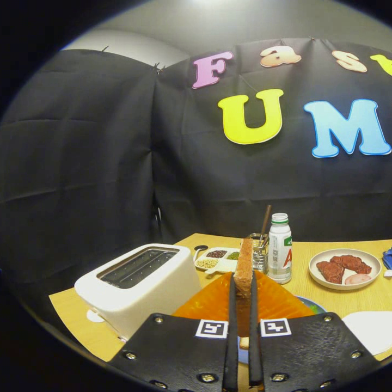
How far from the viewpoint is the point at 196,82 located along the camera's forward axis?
2.849 ft

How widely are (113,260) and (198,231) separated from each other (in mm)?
696

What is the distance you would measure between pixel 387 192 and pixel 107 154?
1.325 meters

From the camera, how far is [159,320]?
6.4 centimetres

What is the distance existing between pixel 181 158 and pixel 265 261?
2.335ft

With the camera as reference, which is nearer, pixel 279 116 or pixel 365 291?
pixel 365 291

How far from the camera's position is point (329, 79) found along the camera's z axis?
1.568 feet

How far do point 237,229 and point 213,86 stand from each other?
89.0 centimetres

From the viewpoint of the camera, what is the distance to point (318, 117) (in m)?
0.547

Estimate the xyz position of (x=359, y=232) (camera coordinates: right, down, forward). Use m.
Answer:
(0.661, 0.172, 0.488)

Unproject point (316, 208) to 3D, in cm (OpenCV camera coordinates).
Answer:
(47.9, 5.4, 59.7)

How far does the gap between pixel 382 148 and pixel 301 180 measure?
1.377 ft

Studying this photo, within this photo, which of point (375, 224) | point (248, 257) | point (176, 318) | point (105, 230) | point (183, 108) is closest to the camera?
point (176, 318)

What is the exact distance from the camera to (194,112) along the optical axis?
877 millimetres

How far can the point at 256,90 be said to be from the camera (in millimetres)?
696

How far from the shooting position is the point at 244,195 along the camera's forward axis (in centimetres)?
76.7

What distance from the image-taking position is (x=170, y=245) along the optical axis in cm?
32.6

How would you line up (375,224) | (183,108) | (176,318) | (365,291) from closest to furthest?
(176,318) → (365,291) → (375,224) → (183,108)

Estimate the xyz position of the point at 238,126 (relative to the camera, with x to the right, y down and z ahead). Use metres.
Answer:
(0.180, -0.373, 0.757)

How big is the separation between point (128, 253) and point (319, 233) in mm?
704

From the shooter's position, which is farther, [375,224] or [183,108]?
[183,108]

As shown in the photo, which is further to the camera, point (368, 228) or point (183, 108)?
point (183, 108)

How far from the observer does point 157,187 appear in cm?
106.2
